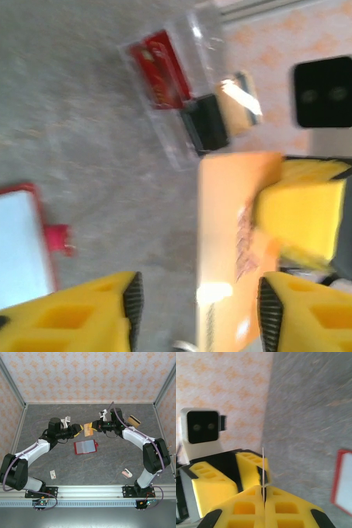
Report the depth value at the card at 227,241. Roughly 11.5 cm.
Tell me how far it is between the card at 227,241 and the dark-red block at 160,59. I get 30.1 cm.
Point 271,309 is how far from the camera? It's 7.9 cm away.
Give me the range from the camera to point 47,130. Approximately 27.3 cm.
